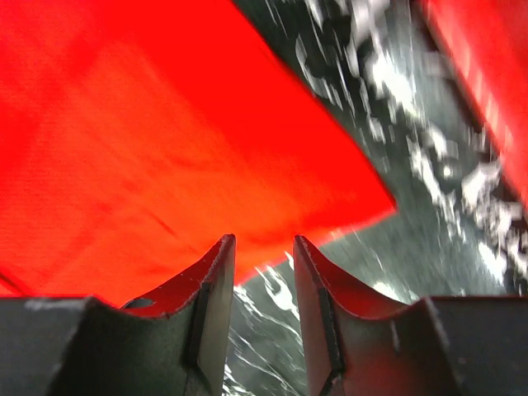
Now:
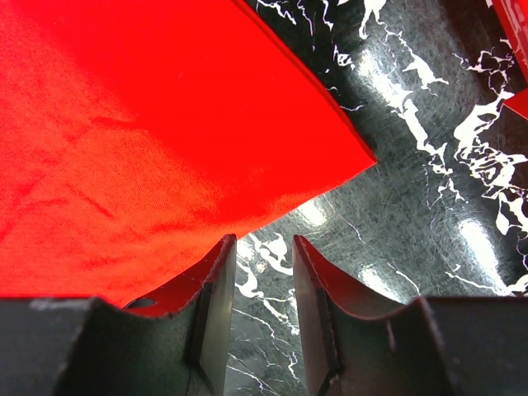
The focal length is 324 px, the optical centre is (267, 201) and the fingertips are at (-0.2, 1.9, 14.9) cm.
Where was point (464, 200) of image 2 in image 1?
[470, 245]
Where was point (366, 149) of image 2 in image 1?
[387, 193]
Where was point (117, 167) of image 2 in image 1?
[185, 197]
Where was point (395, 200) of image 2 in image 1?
[412, 240]
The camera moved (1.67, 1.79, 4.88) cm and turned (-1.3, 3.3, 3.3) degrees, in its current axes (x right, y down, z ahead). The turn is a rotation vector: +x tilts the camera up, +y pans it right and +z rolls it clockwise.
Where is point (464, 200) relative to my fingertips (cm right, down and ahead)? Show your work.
Same point in image 1: (470, 245)
Lens distortion: small
Without the rotation = (470, 245) rotated by (1.3, -3.3, -3.3) degrees = (446, 225)
Disparity in y = 225 - 200 = 25 px
Pixels from centre = 225 - 201 = 24 px
Depth = (focal length * move down - pixels from centre * move ahead) / disparity = (324 * 1.79 - 24 * 4.88) / 25 = (579.96 - 117.12) / 25 = 462.84 / 25 = 18.5 cm
Right of the camera: about 11.4 cm
Down from the camera: about 0.0 cm
From the fingertips = (right, down, depth) - fingertips = (11.4, 0.0, 18.5) - (-0.2, 1.9, 14.9) = (11.6, -1.9, 3.6) cm
Between the fingers? no
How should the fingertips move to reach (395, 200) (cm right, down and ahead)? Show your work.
Same point in image 1: (412, 240)
Lens distortion: small
Without the rotation = (412, 240) rotated by (1.3, -3.3, -3.3) degrees = (392, 224)
Disparity in y = 224 - 200 = 24 px
Pixels from centre = 224 - 201 = 23 px
Depth = (focal length * move down - pixels from centre * move ahead) / disparity = (324 * 1.79 - 23 * 4.88) / 24 = (579.96 - 112.24) / 24 = 467.72 / 24 = 19.5 cm
Right of the camera = (x - centre x) * depth / focal length = (395 - 267) * 19.5 / 324 = 7.7 cm
Down from the camera = (y - centre y) * depth / focal length = (200 - 201) * 19.5 / 324 = -0.1 cm
From the fingertips = (right, down, depth) - fingertips = (7.7, -0.1, 19.5) - (-0.2, 1.9, 14.9) = (7.9, -2.0, 4.6) cm
Between the fingers? no
